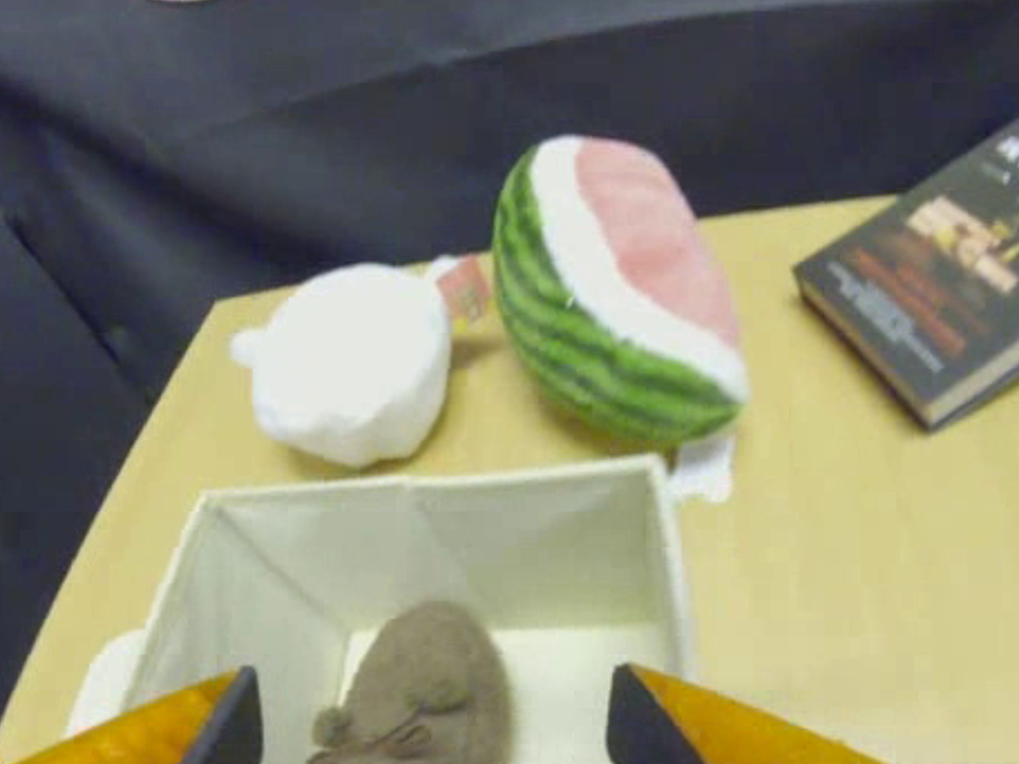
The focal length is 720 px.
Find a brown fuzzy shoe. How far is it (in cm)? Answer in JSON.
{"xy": [416, 733], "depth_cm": 29.7}
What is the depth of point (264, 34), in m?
0.643
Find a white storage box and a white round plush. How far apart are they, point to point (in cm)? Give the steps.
White storage box: at (546, 548), depth ≈ 28.6 cm
White round plush: at (347, 358), depth ≈ 44.7 cm
Difference in the image plane ≈ 13.8 cm
Depth difference = 44.7 - 28.6 = 16.1 cm
Total distance = sqrt(difference in the image plane^2 + depth difference^2) = sqrt(13.8^2 + 16.1^2) = 21.2 cm
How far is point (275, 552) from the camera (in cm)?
31.1
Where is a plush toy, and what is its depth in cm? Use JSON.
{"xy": [604, 269], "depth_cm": 40.0}
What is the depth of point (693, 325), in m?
0.382
